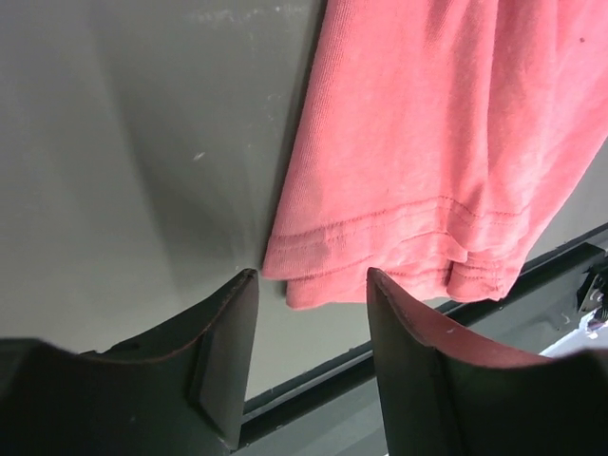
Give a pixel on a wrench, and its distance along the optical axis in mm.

Not in frame

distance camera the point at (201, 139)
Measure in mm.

120 millimeters

